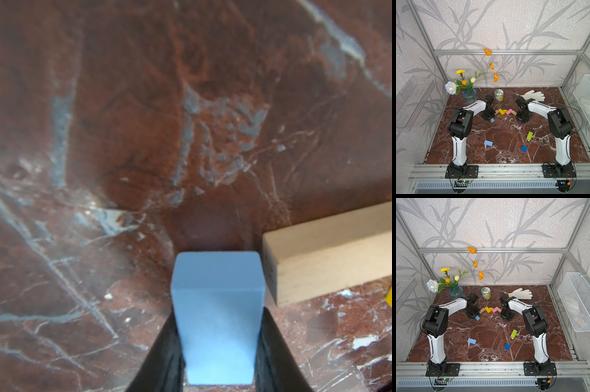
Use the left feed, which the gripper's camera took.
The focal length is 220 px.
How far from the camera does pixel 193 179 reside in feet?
0.22

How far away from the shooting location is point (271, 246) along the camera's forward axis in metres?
0.07

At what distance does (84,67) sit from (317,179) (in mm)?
74

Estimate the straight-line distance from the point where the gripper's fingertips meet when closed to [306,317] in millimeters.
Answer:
53

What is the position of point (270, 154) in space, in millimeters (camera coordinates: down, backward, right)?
(-12, -67, 23)

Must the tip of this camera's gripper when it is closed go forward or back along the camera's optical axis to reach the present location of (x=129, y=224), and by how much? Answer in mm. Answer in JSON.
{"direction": "back", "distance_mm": 21}

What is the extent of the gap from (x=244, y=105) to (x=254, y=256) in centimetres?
4.6

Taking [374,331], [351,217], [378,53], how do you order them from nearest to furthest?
[378,53]
[351,217]
[374,331]

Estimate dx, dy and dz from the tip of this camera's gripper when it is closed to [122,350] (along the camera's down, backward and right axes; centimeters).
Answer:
(1.7, -1.1, -4.4)

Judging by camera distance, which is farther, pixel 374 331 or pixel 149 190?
pixel 374 331

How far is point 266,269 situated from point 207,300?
3.0 centimetres

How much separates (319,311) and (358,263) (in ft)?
0.17

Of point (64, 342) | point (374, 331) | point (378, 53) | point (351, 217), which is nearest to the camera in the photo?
point (378, 53)

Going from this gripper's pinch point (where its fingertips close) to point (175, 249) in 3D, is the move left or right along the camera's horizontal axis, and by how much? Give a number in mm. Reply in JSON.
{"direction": "left", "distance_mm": 18}

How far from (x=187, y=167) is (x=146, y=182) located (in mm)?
13

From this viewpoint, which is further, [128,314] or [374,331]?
[374,331]

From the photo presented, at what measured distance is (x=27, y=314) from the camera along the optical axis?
0.09 meters

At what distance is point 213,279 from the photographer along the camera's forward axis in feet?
0.23

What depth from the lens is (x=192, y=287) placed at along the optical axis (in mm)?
67

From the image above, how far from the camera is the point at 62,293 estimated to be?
0.09m

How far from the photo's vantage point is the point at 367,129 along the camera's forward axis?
6.5 cm

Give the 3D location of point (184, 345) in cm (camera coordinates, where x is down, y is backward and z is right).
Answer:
(5.1, -8.2, -0.4)

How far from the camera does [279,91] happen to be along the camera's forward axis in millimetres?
58

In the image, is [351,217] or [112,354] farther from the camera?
[112,354]

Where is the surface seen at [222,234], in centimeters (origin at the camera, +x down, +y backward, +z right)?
(1.3, -7.9, 1.0)

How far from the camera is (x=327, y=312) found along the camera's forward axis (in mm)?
113
